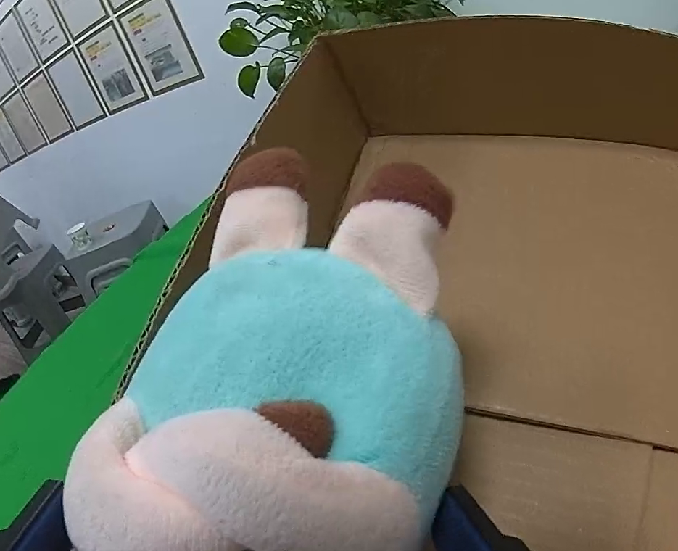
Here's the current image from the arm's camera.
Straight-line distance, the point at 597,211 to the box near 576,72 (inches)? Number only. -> 3.3
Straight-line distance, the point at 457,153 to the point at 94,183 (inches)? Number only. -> 74.1
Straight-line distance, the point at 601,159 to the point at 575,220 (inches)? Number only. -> 2.3
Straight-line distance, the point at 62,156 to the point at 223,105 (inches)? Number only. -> 38.3
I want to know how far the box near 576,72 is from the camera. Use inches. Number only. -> 8.5
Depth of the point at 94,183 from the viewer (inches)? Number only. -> 68.3
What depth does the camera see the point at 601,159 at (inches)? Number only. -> 8.9
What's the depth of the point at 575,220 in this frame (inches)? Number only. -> 8.2
